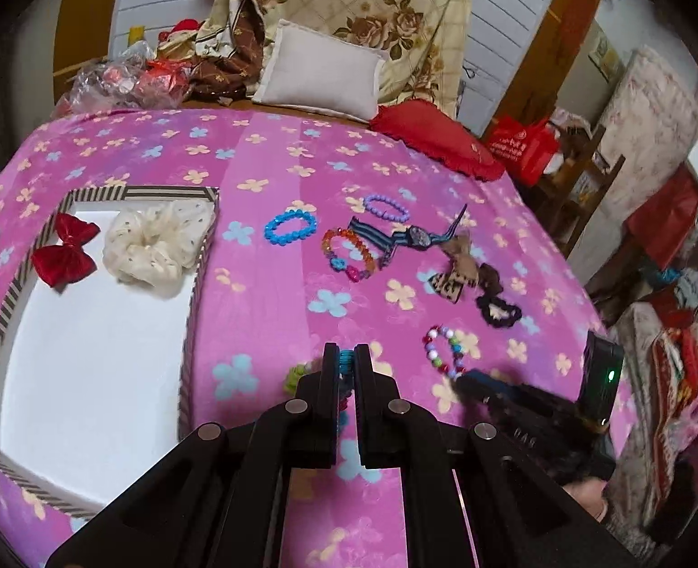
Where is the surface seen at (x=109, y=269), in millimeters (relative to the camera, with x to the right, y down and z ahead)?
(-224, -14, 189)

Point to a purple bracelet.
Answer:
[386, 207]

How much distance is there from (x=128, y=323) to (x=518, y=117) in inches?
66.69

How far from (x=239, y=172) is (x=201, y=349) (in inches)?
11.18

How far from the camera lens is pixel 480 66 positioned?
889 millimetres

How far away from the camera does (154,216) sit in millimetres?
233

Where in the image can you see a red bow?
(64,250)

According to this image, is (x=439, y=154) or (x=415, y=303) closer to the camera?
(x=415, y=303)

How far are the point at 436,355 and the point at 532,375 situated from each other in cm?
16.7

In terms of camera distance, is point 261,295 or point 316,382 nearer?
point 316,382

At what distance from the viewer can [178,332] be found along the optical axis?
0.671 ft

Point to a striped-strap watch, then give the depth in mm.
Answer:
(416, 237), 381 mm

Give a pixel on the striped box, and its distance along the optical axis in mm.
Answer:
[198,280], 214 mm

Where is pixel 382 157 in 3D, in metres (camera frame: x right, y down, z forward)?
(0.073, -0.272, 0.558)

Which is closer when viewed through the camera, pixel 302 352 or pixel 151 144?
pixel 302 352

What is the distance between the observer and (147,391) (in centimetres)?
16.5

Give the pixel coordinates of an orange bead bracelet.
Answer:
(350, 255)

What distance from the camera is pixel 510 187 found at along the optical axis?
743 millimetres

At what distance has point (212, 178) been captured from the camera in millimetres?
349

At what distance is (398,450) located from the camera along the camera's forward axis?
0.212ft

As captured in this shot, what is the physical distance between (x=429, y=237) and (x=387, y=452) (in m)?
0.364

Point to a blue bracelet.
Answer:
(291, 225)

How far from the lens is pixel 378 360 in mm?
255
